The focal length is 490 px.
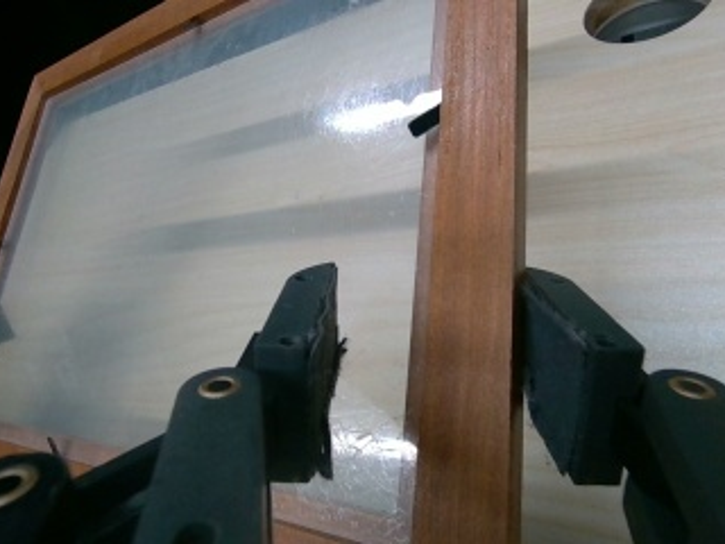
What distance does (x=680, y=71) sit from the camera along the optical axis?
178mm

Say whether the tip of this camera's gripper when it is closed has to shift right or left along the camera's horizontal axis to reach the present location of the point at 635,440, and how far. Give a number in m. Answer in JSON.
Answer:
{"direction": "right", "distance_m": 0.026}

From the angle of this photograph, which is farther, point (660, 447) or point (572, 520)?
point (572, 520)

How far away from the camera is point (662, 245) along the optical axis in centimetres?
14.8

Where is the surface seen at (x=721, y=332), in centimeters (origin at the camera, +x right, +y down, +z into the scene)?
(9.7, 1.6, 12.8)

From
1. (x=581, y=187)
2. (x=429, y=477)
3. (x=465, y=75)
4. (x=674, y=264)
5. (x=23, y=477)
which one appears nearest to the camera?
(x=23, y=477)

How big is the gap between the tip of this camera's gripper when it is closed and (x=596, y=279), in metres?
0.073

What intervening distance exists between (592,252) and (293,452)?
123 mm

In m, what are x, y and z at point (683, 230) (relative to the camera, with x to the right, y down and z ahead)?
(0.099, -0.013, 0.147)

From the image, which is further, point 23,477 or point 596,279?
point 596,279

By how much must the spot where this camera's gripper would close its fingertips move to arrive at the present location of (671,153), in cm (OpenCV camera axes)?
(9.2, -4.7, 5.0)

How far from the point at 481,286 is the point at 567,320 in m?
0.018

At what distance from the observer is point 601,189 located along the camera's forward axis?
16.9 cm

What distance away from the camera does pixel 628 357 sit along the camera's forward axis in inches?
2.69

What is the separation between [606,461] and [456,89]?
79mm

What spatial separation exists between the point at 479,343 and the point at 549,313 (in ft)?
0.044

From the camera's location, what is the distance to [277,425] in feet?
0.251

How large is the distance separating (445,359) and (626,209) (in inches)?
4.25

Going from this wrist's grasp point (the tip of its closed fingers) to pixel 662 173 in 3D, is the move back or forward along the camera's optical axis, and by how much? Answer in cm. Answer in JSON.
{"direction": "forward", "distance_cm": 4.8}

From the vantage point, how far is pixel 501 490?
79 mm

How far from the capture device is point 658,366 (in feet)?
0.430

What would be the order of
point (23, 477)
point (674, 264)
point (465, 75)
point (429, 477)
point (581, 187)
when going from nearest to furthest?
point (23, 477), point (429, 477), point (465, 75), point (674, 264), point (581, 187)

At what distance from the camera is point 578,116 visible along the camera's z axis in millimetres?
191

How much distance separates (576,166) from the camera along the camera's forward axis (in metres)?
0.179

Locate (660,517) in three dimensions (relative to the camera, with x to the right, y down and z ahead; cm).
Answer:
(3.9, 3.2, 6.2)

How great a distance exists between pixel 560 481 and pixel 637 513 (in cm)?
6.6

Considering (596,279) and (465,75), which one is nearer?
(465,75)
